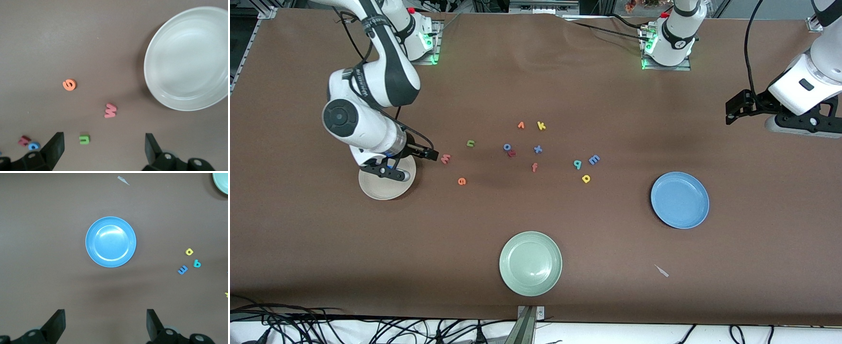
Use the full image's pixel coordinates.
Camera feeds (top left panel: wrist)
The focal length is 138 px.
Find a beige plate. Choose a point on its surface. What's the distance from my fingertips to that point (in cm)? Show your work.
Where the fingertips would meet: pixel (105, 136), depth ≈ 16.4 cm
Beige plate: pixel (189, 60), depth ≈ 28.4 cm
Forward = object depth - fingertip depth = 28.4 - 16.4 = 12.0 cm
Right of the fingertips ≈ 16.5 cm
Down from the fingertips ≈ -11.2 cm
Total distance = √(forward² + right² + down²) = √(12.0² + 16.5² + (-11.2)²) = 23.3 cm
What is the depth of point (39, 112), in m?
0.327
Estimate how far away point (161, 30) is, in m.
0.249
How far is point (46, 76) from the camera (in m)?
0.301
